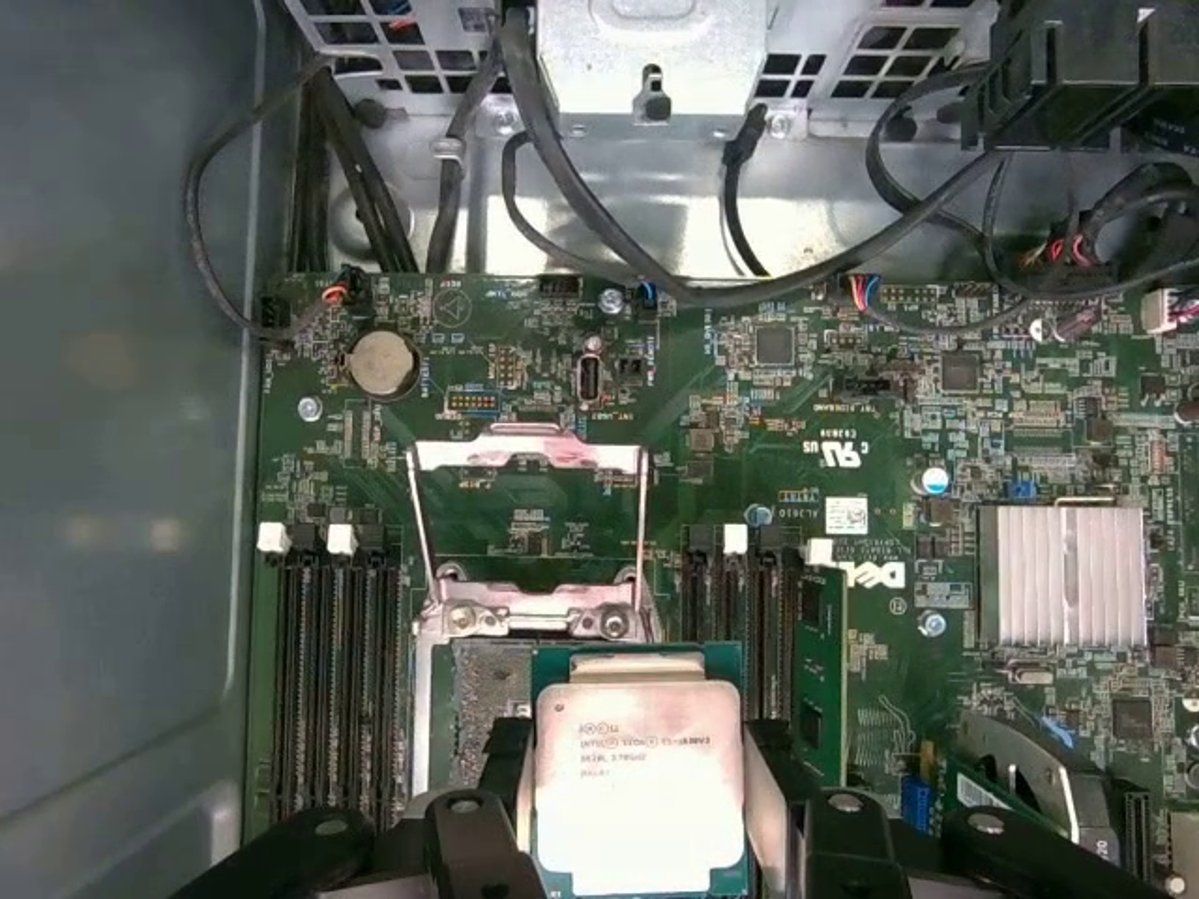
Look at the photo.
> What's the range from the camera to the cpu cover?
about 0.231 meters
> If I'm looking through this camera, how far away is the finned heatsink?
about 0.218 meters
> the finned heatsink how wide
about 0.047 meters
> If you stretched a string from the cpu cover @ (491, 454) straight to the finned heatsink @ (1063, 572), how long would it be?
about 0.175 meters
